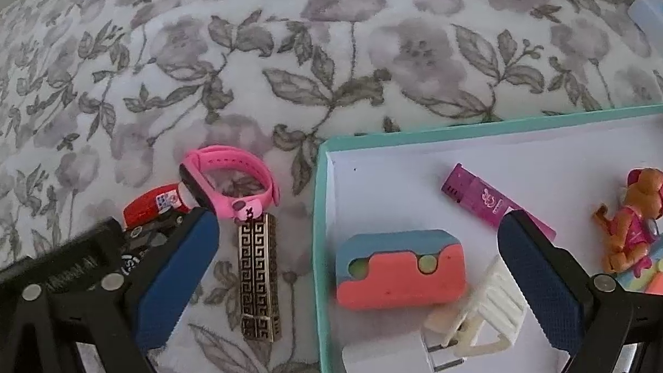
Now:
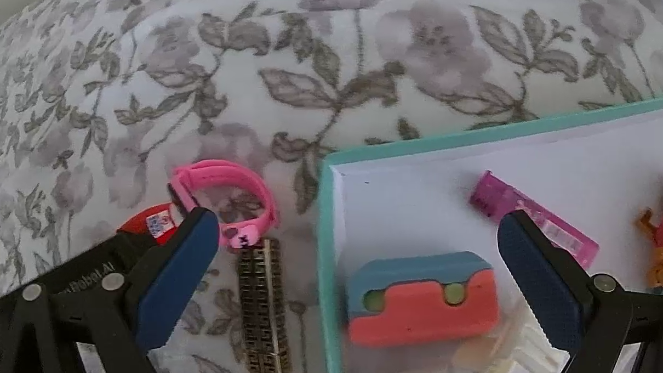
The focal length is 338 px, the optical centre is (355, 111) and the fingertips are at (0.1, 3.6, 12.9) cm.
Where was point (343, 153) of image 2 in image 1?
[336, 140]
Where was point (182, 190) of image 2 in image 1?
[194, 169]
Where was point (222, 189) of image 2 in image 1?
[226, 171]
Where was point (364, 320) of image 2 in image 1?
[350, 284]
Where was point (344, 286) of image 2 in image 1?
[333, 256]
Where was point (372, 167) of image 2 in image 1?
[360, 155]
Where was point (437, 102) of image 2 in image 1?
[418, 105]
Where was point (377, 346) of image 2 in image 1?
[361, 308]
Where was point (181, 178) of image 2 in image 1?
[191, 160]
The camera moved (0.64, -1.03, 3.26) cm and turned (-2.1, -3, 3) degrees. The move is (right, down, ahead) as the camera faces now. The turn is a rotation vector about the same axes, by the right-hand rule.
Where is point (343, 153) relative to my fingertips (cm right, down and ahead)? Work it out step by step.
In image 1: (336, 140)
Lens distortion: small
Without the rotation = (336, 140) rotated by (2.1, 3, -3) degrees = (355, 128)
Shift in y = 128 − 153 = -25 px
Pixels from centre = 128 − 111 = 17 px
Depth = (focal length × move down − pixels from centre × move ahead) ÷ shift = (338 × (-1.03) − 17 × 3.26) ÷ (-25) = (-348.14 − 55.42) ÷ (-25) = -403.56 ÷ (-25) = 16.1 cm
Right of the camera = (x − centre x) × depth ÷ focal length = (343 − 355) × 16.1 ÷ 338 = -0.6 cm
Down from the camera = (y − centre y) × depth ÷ focal length = (153 − 111) × 16.1 ÷ 338 = 2.0 cm
From the fingertips = (right, down, depth) − fingertips = (-0.6, 2.0, 16.1) − (0.1, 3.6, 12.9) = (-0.7, -1.6, 3.2) cm
Between the fingers? no
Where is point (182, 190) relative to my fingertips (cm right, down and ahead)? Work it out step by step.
In image 1: (194, 169)
Lens distortion: too large to triangulate
Depth by eye ≈ 16.1 cm
Right of the camera ≈ -9.3 cm
Down from the camera ≈ 4.3 cm
From the fingertips = (right, down, depth) − fingertips = (-9.3, 4.3, 16.1) − (0.1, 3.6, 12.9) = (-9.4, 0.7, 3.2) cm
Between the fingers? no
